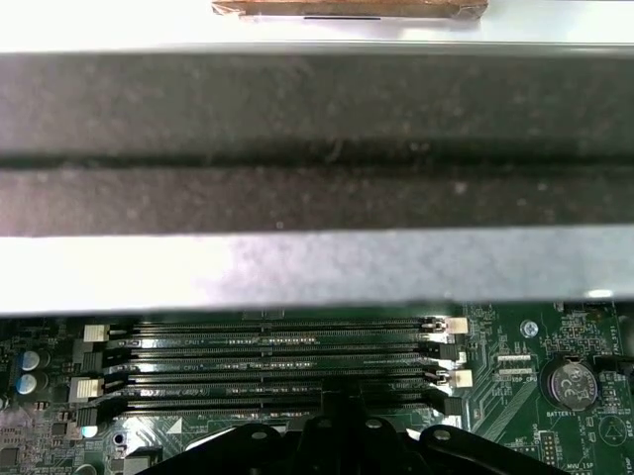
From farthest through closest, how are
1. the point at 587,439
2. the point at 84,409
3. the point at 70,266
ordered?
1. the point at 587,439
2. the point at 84,409
3. the point at 70,266

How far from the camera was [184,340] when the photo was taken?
16.7cm

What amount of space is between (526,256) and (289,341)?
0.490 ft

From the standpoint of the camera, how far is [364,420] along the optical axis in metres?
0.095

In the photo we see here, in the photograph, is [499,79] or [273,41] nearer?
[499,79]

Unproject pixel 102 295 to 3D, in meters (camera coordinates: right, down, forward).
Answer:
(-0.014, 0.004, 0.026)

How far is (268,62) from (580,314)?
0.201 metres

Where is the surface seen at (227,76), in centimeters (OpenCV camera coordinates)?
(-0.6, -1.2, 2.7)

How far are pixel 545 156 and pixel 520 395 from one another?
17.5 cm

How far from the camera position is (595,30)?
0.759ft

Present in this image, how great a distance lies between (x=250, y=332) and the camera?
0.169m

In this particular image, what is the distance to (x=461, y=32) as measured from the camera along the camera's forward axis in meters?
0.228

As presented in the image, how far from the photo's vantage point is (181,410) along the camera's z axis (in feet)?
0.533

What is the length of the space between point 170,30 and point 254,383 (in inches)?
7.70

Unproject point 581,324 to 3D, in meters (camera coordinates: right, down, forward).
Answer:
(0.121, 0.037, 0.177)

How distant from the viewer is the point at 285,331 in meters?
0.170

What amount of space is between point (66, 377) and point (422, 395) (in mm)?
150

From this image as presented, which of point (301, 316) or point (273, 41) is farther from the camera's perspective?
point (273, 41)

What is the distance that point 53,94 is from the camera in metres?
0.027

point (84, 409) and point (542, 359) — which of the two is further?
point (542, 359)

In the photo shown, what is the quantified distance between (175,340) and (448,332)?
0.373 feet

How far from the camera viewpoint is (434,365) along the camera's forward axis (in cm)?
16.5

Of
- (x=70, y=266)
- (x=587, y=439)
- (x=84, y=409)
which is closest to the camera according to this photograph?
(x=70, y=266)
